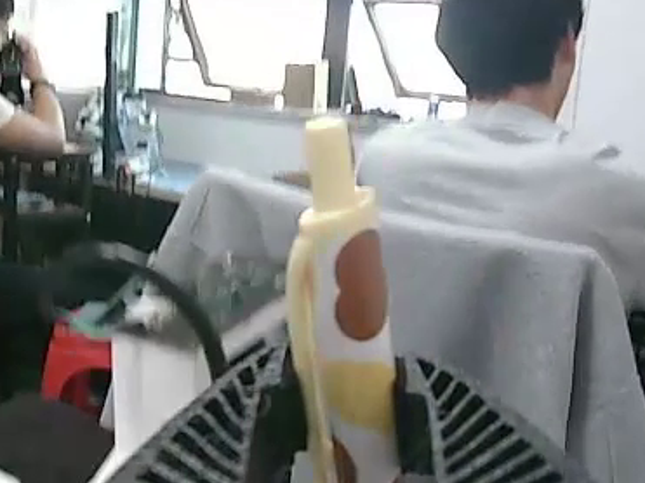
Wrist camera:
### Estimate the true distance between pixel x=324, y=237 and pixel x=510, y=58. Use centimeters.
91.4 centimeters

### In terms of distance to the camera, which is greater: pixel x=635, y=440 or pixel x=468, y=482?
pixel x=635, y=440

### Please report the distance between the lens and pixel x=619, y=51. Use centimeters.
204.9 centimeters

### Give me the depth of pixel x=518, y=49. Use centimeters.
96.5 centimeters

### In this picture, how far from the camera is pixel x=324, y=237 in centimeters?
11.7 centimeters

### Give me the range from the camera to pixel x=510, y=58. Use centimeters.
97.0 centimeters

